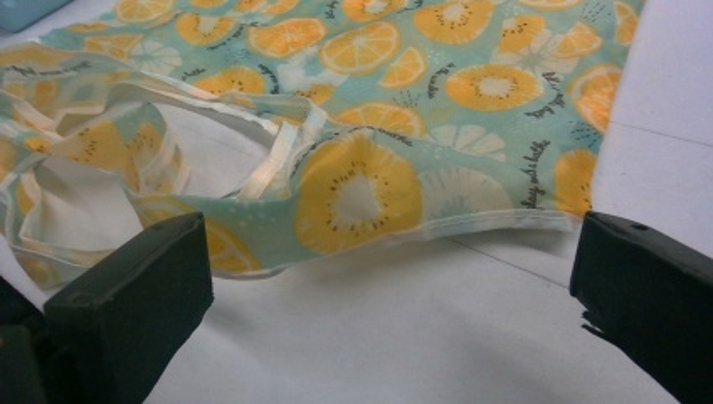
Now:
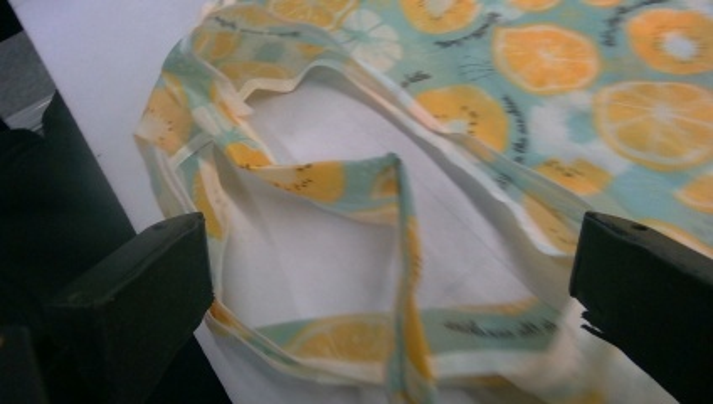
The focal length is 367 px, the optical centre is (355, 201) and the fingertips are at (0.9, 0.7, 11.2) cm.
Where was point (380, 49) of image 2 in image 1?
[162, 62]
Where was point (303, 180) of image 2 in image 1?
[89, 144]
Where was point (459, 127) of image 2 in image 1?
[230, 92]
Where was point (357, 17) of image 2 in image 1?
[142, 47]
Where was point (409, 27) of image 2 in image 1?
[188, 45]
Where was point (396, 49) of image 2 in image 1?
[176, 60]
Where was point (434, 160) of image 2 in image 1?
[213, 118]
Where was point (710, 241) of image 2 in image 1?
[403, 103]
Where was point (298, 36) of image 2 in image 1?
[89, 66]
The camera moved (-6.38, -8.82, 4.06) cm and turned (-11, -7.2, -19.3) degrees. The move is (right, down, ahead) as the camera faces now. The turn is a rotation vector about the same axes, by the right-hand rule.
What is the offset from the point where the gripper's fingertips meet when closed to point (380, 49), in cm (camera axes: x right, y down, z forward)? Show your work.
Match in image 1: (162, 62)
Lens distortion: small
Corrected for the turn = (162, 62) rotated by (11, 7.2, 19.3) degrees = (270, -70)
Disparity in y = -70 - 49 = -119 px
Pixels from centre = -70 - 201 = -271 px
Depth = (focal length · move down - pixels from centre · move ahead) / disparity = (367 · (-8.82) - (-271) · 4.06) / (-119) = (-3236.94 - (-1100.26)) / (-119) = -2136.68 / (-119) = 18.0 cm
Right of the camera = (x - centre x) · depth / focal length = (380 - 355) · 18.0 / 367 = 1.2 cm
Down from the camera = (y - centre y) · depth / focal length = (49 - 201) · 18.0 / 367 = -7.5 cm
Offset = (right, down, depth) - fingertips = (1.2, -7.5, 18.0) - (0.9, 0.7, 11.2) = (0.3, -8.2, 6.8) cm
Between the fingers? no
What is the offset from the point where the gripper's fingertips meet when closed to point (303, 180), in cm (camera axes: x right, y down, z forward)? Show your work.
Match in image 1: (89, 144)
Lens distortion: small
Corrected for the turn = (89, 144) rotated by (11, 7.2, 19.3) degrees = (182, -1)
Disparity in y = -1 - 180 = -181 px
Pixels from centre = -1 - 201 = -202 px
Depth = (focal length · move down - pixels from centre · move ahead) / disparity = (367 · (-8.82) - (-202) · 4.06) / (-181) = (-3236.94 - (-820.12)) / (-181) = -2416.82 / (-181) = 13.4 cm
Right of the camera = (x - centre x) · depth / focal length = (303 - 355) · 13.4 / 367 = -1.9 cm
Down from the camera = (y - centre y) · depth / focal length = (180 - 201) · 13.4 / 367 = -0.8 cm
Offset = (right, down, depth) - fingertips = (-1.9, -0.8, 13.4) - (0.9, 0.7, 11.2) = (-2.8, -1.5, 2.2) cm
Between the fingers? no
